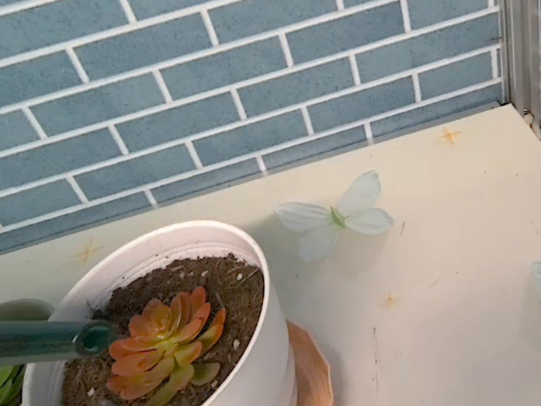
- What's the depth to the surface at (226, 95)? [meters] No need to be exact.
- 0.54 meters or so.
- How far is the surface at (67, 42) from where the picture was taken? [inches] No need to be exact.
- Around 20 inches.
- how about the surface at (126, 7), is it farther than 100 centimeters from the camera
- No
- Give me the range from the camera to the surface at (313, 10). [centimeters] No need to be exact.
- I'd say 49 centimeters.
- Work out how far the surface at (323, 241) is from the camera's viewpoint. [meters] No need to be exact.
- The surface at (323, 241) sits about 0.48 meters away.
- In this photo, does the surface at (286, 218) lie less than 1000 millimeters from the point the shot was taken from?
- Yes
